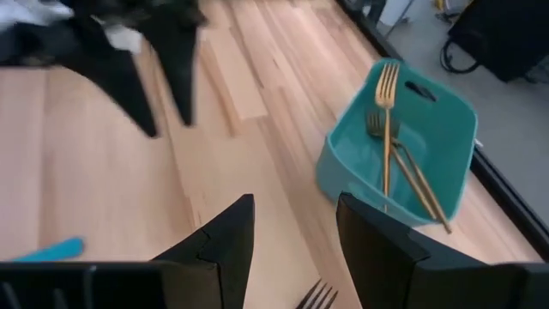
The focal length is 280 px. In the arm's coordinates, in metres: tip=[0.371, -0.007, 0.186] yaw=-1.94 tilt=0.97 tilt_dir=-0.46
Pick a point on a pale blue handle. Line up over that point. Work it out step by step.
Pale blue handle: at (67, 249)
Spot straight below the gripper: (255, 288)
Error right in the picture ~ -0.179 m
Error up in the picture ~ 0.027 m
Picture right, in the arm's axes = (cos(yaw), sin(yaw)) = (cos(-1.94), sin(-1.94)) = (-0.361, -0.933)
Picture up, in the arm's axes = (-sin(yaw), cos(yaw)) = (0.933, -0.361)
Move = error right * picture right + error up * picture up = -0.179 * (-0.361, -0.933) + 0.027 * (0.933, -0.361) = (0.090, 0.157) m
Target = tip + move = (0.371, -0.007) + (0.090, 0.157) = (0.461, 0.150) m
Distance to move = sqrt(0.090**2 + 0.157**2) = 0.181 m
Lined up already (within 0.02 m)? 0.181 >= 0.02, so no
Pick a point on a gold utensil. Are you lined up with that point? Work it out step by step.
Gold utensil: at (386, 88)
Spot straight below the gripper: (255, 288)
Error right in the picture ~ 0.165 m
Error up in the picture ~ 0.244 m
Picture right, in the arm's axes = (cos(yaw), sin(yaw)) = (cos(-1.94), sin(-1.94)) = (-0.361, -0.933)
Picture up, in the arm's axes = (-sin(yaw), cos(yaw)) = (0.933, -0.361)
Move = error right * picture right + error up * picture up = 0.165 * (-0.361, -0.933) + 0.244 * (0.933, -0.361) = (0.168, -0.242) m
Target = tip + move = (0.371, -0.007) + (0.168, -0.242) = (0.539, -0.249) m
Distance to move = sqrt(0.168**2 + (-0.242)**2) = 0.295 m
Lined up (within 0.02 m)? 0.295 >= 0.02, so no
